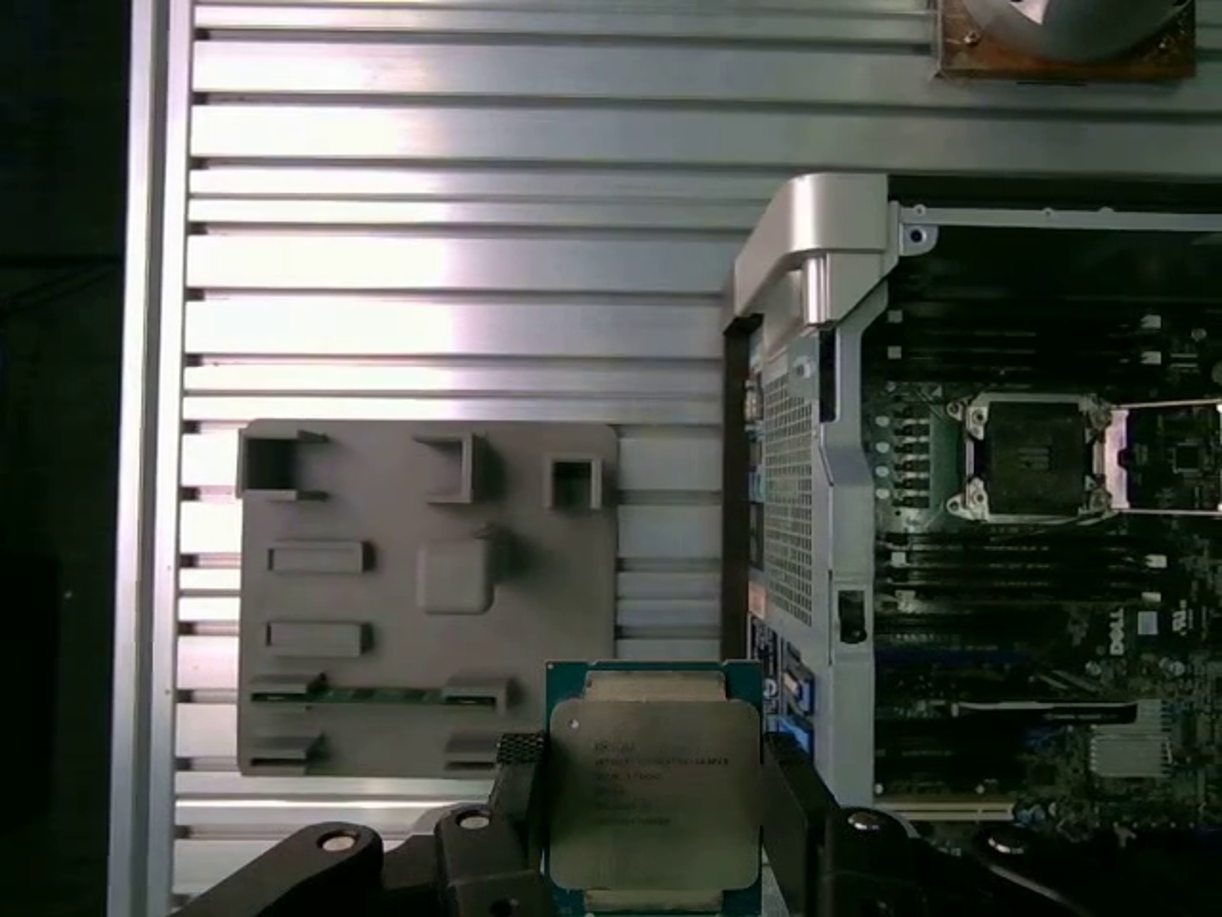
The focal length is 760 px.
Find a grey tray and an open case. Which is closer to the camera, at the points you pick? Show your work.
Grey tray: pixel (365, 495), depth ~ 44.3 cm
Open case: pixel (823, 218), depth ~ 28.6 cm
Compare the depths: 28.6 < 44.3
Closer to the camera: open case
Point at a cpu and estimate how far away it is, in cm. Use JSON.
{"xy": [652, 801], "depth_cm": 15.0}
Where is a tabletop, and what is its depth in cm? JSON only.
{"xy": [478, 190], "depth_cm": 45.7}
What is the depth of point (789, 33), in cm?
46.3
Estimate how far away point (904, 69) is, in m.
0.46
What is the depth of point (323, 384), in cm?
45.2
